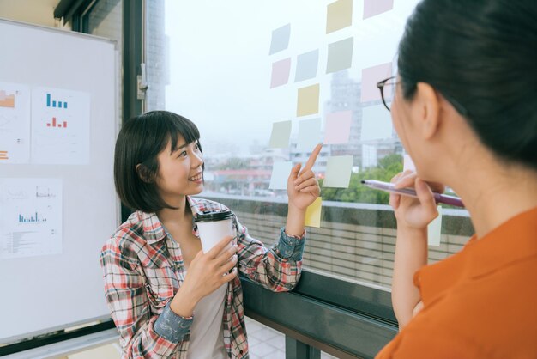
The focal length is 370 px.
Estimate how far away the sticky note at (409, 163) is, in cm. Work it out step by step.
Edge pixels: (406, 154), (406, 171)
Real size ≈ 4.3 cm
Apparent size = 171 - 154 = 17 px
Distance from the camera = focal length · real size / apparent size = 370 · 4.3 / 17 = 93.6 cm
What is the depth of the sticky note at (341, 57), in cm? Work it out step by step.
Edge pixels: (352, 37), (327, 72)
Real size ≈ 12.6 cm
Apparent size = √((352 - 327)² + (72 - 37)²) = 43 px
Distance from the camera = focal length · real size / apparent size = 370 · 12.6 / 43 = 108.4 cm
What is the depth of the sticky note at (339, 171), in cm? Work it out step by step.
Edge pixels: (337, 156), (337, 188)
Real size ≈ 9.6 cm
Apparent size = 188 - 156 = 32 px
Distance from the camera = focal length · real size / apparent size = 370 · 9.6 / 32 = 111.0 cm
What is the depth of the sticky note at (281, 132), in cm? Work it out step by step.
Edge pixels: (282, 121), (278, 148)
Real size ≈ 9.4 cm
Apparent size = √((282 - 278)² + (148 - 121)²) = 27 px
Distance from the camera = focal length · real size / apparent size = 370 · 9.4 / 27 = 128.8 cm
